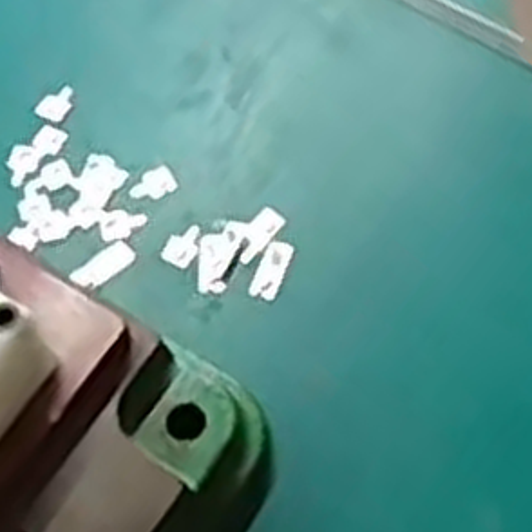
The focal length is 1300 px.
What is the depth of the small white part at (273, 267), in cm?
48.3
